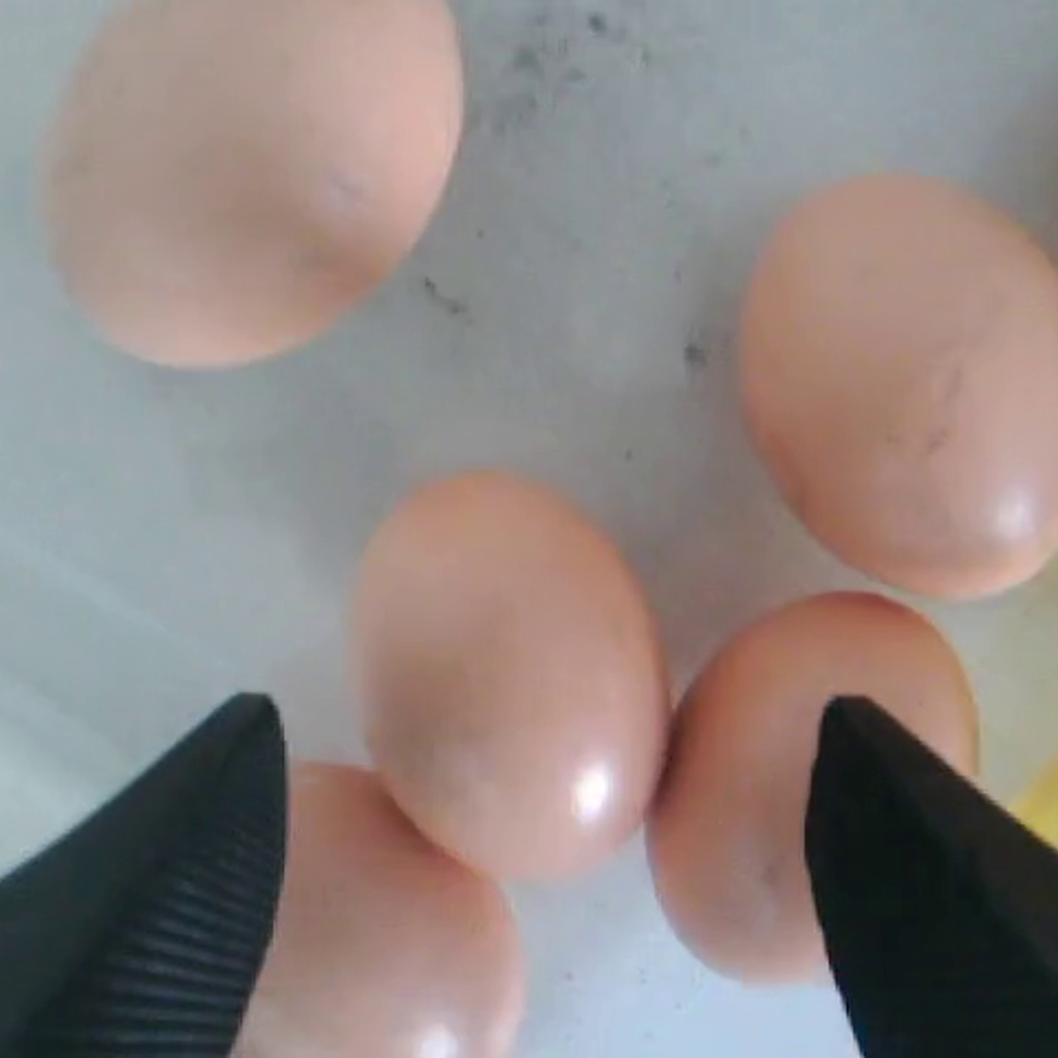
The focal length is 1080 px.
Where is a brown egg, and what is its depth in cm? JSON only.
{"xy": [730, 810], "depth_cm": 13.6}
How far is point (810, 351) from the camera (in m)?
0.13
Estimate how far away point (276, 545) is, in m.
0.17
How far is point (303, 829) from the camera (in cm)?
14.2
